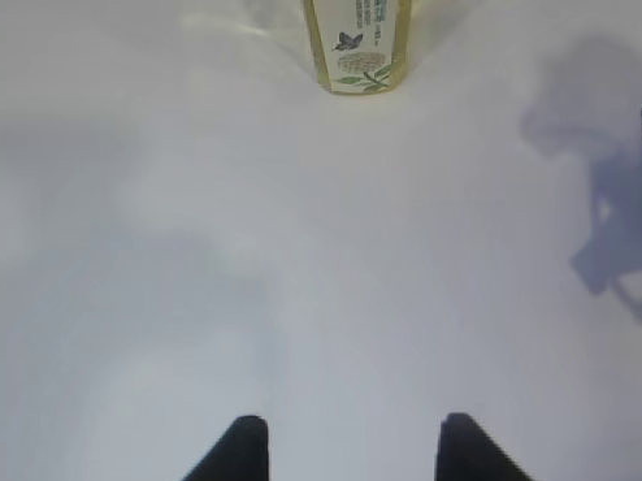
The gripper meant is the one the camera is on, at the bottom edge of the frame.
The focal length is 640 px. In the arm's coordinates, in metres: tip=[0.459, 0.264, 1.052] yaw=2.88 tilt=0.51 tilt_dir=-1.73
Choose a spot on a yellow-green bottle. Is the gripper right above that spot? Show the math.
Yellow-green bottle: at (358, 35)
Where the gripper would land: (369, 404)
Offset right in the image ≈ -0.006 m
Offset up in the image ≈ 0.202 m
Image right, in the arm's axes = (cos(yaw), sin(yaw)) = (cos(2.88), sin(2.88)) = (-0.966, 0.259)
Image up, in the arm's axes = (-sin(yaw), cos(yaw)) = (-0.259, -0.966)
Move = offset right * image right + offset up * image up = -0.006 * (-0.966, 0.259) + 0.202 * (-0.259, -0.966) = (-0.047, -0.197) m
New position = tip + move = (0.459, 0.264) + (-0.047, -0.197) = (0.412, 0.067) m
Length of the move = sqrt((-0.047)^2 + (-0.197)^2) = 0.203 m
Lined up (within 0.02 m)? 0.203 >= 0.02, so no
